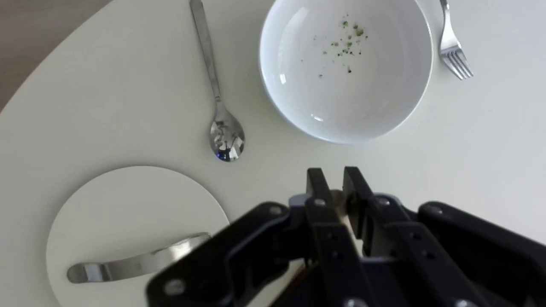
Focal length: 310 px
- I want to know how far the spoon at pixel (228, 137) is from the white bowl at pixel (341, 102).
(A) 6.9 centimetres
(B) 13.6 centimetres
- (B)
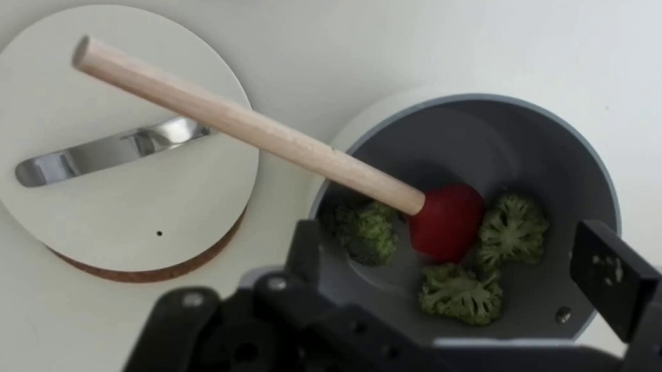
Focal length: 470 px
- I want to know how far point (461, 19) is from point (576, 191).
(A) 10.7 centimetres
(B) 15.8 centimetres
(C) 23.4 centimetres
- (B)
